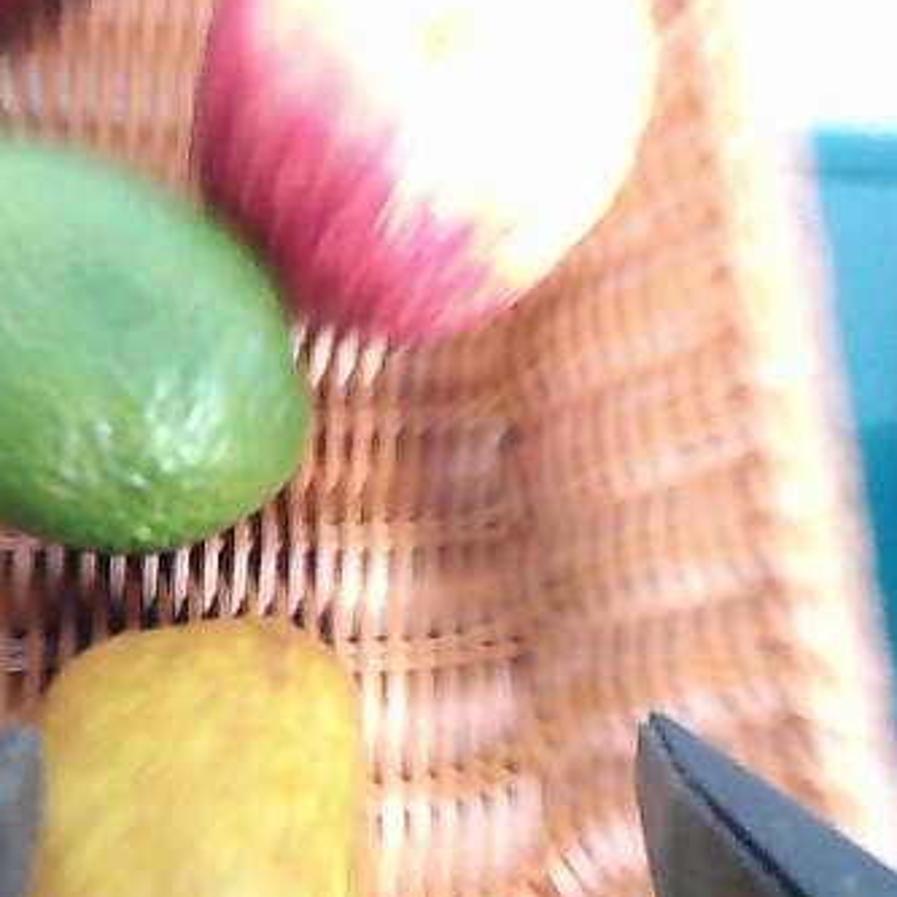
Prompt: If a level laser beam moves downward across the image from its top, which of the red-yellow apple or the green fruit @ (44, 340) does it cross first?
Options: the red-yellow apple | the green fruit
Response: the red-yellow apple

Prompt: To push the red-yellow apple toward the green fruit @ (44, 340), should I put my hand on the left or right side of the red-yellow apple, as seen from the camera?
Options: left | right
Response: right

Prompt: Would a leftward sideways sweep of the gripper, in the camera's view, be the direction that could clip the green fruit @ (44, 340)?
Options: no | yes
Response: yes

